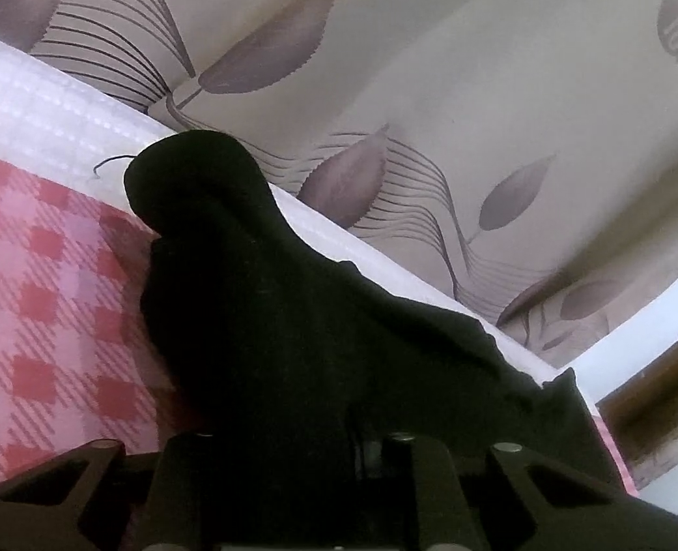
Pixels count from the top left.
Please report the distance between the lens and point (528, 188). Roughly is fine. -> 38 cm.
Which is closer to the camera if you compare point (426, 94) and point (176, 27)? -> Point (176, 27).
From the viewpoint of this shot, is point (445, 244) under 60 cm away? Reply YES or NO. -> YES.
